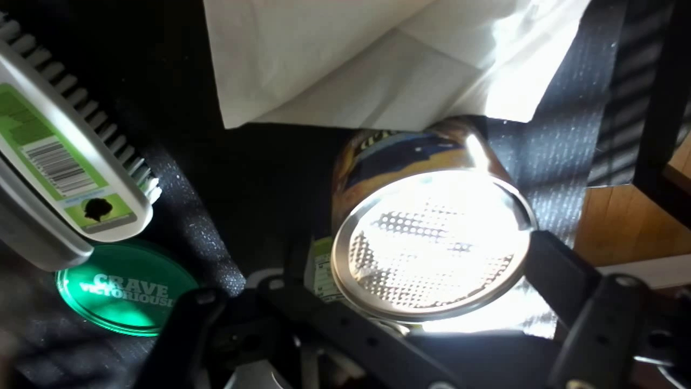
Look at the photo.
(1) Going by depth from the camera, is the brush @ [65, 157] the nearer one relative to pixel [648, 248]? Yes or no?
Solution: Yes
(2) Which sits closer to the camera, pixel [312, 227] or the shiny silver lid @ [432, 249], in this frame?
Solution: The shiny silver lid @ [432, 249], it seems.
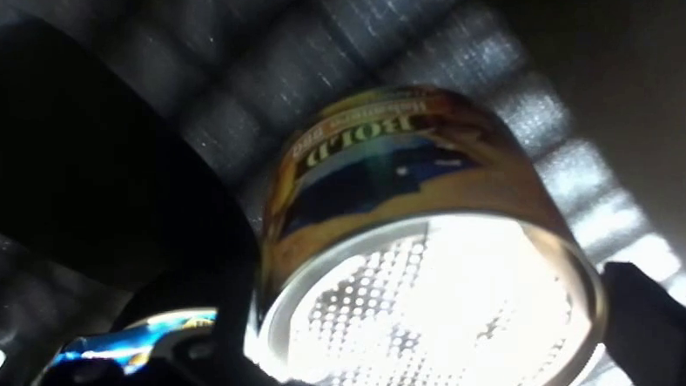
(3) Going by depth from the camera, is pixel [2, 130] the nearer one relative to pixel [50, 348]? Yes or no?
Solution: Yes
(4) Which sits closer to the camera, pixel [609, 324] or pixel [346, 59], in this frame?
Solution: Pixel [609, 324], it seems.
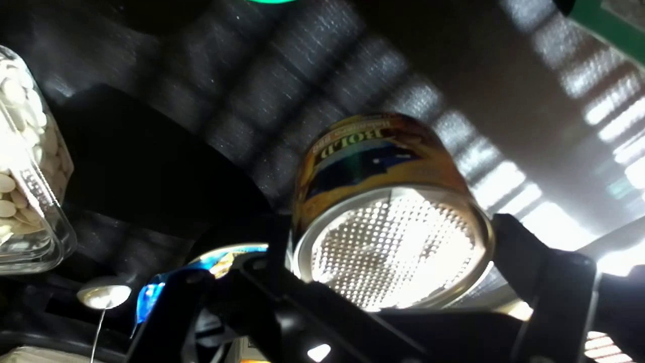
(5) Going by depth from the camera, is pixel [230, 258] the nearer one relative to pixel [514, 256]? Yes or no?
Solution: No
(6) Which sits closer to the camera, pixel [103, 175] or pixel [486, 185], in this frame?
Solution: Pixel [103, 175], it seems.
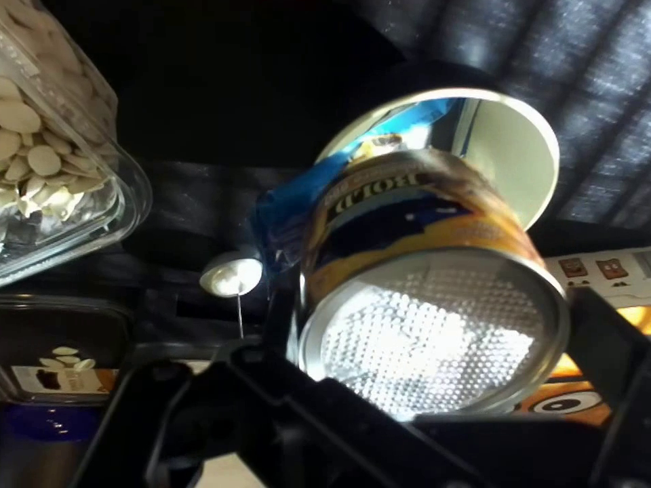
(7) Going by depth from the camera, is pixel [204, 354] the nearer one relative to the bowl @ [514, 159]? Yes or no?
Solution: No
(8) Which sits closer to the camera, the blue packet @ [310, 187] or pixel [585, 344], in this frame?
Solution: Pixel [585, 344], it seems.
